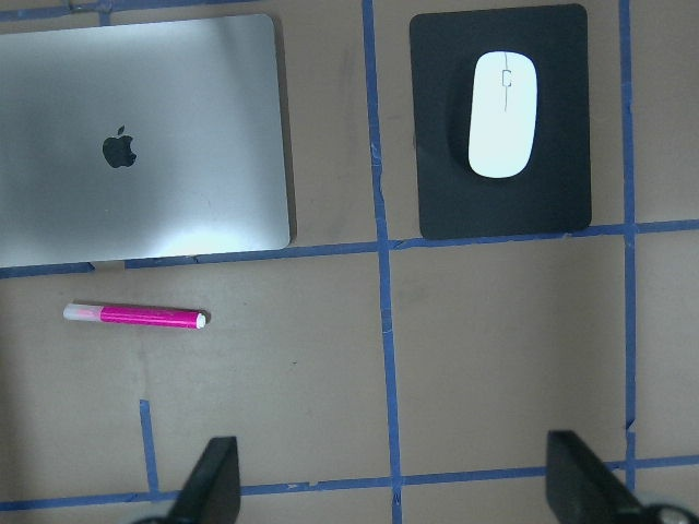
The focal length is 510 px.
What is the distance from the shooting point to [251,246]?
474mm

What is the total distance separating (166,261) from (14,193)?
0.494 feet

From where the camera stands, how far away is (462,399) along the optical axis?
49.8 centimetres

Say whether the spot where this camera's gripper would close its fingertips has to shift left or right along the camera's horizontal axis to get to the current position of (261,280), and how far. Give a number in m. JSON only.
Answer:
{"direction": "left", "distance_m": 0.097}

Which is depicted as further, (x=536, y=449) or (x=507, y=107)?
(x=536, y=449)

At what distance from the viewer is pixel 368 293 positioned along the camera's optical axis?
48.6cm

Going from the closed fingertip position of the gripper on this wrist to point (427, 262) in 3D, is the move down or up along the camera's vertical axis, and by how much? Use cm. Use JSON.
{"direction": "up", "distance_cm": 5.9}

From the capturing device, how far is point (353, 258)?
482 millimetres

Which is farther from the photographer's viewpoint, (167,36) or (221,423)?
(221,423)

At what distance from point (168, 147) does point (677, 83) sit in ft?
1.551

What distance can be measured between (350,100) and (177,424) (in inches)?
13.91

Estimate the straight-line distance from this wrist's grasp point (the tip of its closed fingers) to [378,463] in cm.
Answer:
37.3

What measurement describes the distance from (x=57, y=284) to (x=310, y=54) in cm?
32.3

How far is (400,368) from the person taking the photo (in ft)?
1.623

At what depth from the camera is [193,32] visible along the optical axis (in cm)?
45.4

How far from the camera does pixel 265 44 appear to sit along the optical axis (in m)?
0.455

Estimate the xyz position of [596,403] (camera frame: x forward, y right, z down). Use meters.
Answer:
(0.499, 0.243, 0.138)

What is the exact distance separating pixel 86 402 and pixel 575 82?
0.556m

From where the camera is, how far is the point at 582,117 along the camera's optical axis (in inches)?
18.47

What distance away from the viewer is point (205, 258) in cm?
48.1

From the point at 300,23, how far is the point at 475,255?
268 millimetres

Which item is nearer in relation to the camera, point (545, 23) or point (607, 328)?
point (545, 23)

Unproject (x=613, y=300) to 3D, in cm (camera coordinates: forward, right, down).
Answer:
(48.8, 25.3, 3.6)

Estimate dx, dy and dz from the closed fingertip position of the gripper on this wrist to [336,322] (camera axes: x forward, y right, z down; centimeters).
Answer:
(32.9, -2.6, -0.1)

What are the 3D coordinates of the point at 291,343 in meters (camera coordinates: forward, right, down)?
(0.491, -0.058, 0.077)
